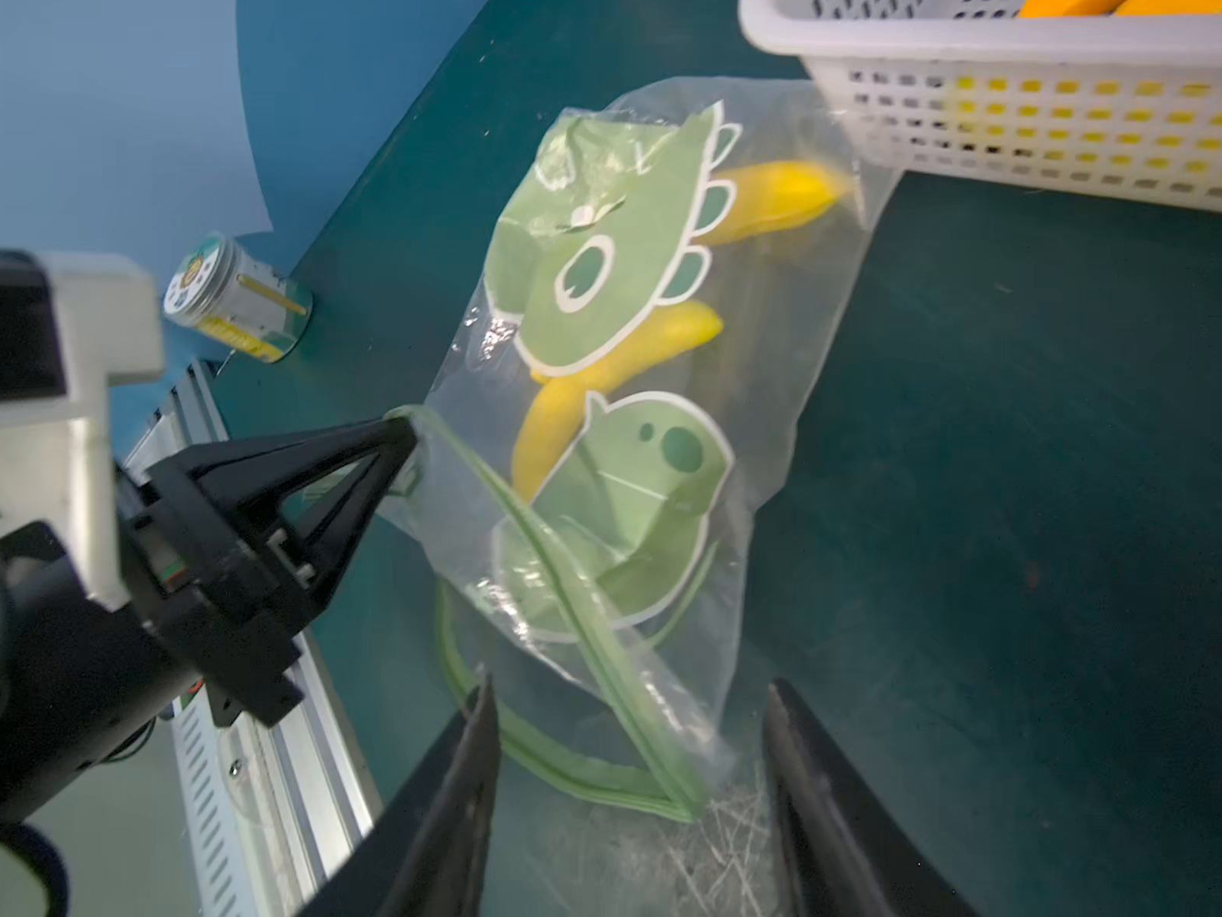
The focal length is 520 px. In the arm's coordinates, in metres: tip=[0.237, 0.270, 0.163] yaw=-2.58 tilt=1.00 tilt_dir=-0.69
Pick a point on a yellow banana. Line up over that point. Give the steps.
Yellow banana: pixel (683, 325)
Where the gripper would land: (777, 722)
Error right in the image ≈ -0.011 m
Error up in the image ≈ 0.152 m
Image right, in the arm's axes = (cos(yaw), sin(yaw)) = (cos(-2.58), sin(-2.58)) = (-0.846, -0.533)
Image up, in the arm's axes = (-sin(yaw), cos(yaw)) = (0.533, -0.846)
Move = error right × image right + error up × image up = -0.011 × (-0.846, -0.533) + 0.152 × (0.533, -0.846) = (0.090, -0.123) m
Goal = tip + move = (0.237, 0.270) + (0.090, -0.123) = (0.327, 0.147) m
Length of the move = √(0.090² + (-0.123)²) = 0.152 m
Lined up before the move (within 0.02 m)? 0.152 ≥ 0.02, so no
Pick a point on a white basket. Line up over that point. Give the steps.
White basket: pixel (1181, 110)
Where the gripper would land: (777, 722)
Error right in the image ≈ 0.166 m
Error up in the image ≈ 0.171 m
Image right, in the arm's axes = (cos(yaw), sin(yaw)) = (cos(-2.58), sin(-2.58)) = (-0.846, -0.533)
Image up, in the arm's axes = (-sin(yaw), cos(yaw)) = (0.533, -0.846)
Move = error right × image right + error up × image up = 0.166 × (-0.846, -0.533) + 0.171 × (0.533, -0.846) = (-0.049, -0.233) m
Goal = tip + move = (0.237, 0.270) + (-0.049, -0.233) = (0.188, 0.037) m
Length of the move = √((-0.049)² + (-0.233)²) = 0.238 m
Lined up before the move (within 0.02 m)? 0.238 ≥ 0.02, so no
